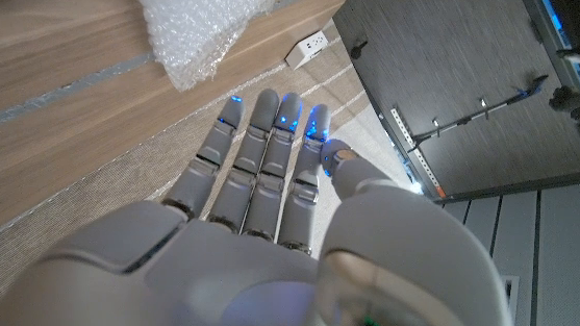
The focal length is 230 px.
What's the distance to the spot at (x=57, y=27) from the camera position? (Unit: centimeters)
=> 17.9 centimeters.
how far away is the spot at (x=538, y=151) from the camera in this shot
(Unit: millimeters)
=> 1622 millimeters.
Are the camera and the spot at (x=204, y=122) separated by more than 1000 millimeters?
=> No.
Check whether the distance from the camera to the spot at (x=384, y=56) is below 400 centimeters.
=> Yes.
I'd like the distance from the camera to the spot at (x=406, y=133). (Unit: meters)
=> 2.059 meters.
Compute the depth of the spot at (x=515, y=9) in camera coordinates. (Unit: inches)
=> 55.9 inches.
